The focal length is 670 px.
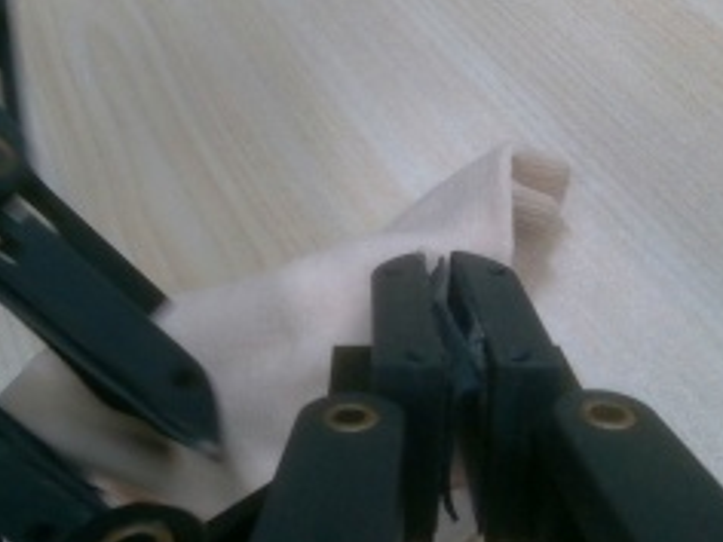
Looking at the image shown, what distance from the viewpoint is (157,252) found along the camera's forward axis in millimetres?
158

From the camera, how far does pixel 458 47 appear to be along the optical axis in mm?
163

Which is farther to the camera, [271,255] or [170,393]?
[271,255]

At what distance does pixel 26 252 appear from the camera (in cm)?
8.4

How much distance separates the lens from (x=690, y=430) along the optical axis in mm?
118

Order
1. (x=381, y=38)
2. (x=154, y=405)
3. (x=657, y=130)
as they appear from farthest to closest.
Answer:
1. (x=381, y=38)
2. (x=657, y=130)
3. (x=154, y=405)

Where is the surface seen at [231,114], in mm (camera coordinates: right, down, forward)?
(-33, -40, 170)

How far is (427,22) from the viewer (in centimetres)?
16.8

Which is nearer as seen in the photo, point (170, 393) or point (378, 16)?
point (170, 393)

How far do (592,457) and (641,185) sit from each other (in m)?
0.097

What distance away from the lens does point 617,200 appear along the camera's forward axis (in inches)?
5.45

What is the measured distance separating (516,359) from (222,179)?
112mm

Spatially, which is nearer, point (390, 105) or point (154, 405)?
point (154, 405)

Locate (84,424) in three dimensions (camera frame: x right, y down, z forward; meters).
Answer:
(-0.038, 0.021, 0.092)

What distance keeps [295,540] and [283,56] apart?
0.483 ft

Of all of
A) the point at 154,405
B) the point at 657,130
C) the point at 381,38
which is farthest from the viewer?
the point at 381,38

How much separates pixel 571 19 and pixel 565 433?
0.128 meters

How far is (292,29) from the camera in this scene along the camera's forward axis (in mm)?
177

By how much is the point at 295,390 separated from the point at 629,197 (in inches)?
3.31

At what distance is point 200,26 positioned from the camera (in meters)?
0.185

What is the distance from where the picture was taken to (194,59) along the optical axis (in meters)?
0.180

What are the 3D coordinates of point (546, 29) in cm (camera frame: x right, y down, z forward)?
(4.5, -5.9, 16.0)
